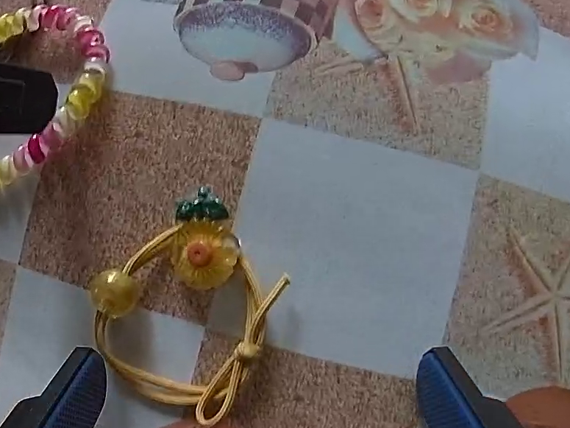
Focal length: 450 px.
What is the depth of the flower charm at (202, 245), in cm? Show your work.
True size ≈ 2.5 cm
Endpoints: (191, 199), (213, 288)
Size in pixels = √((213 - 191)² + (288 - 199)²) = 92 px
Depth = focal length · true size / size in pixels = 450 · 2.5 / 92 = 12.2 cm
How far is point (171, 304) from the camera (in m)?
0.128
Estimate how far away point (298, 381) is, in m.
0.122
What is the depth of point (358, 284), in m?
0.123
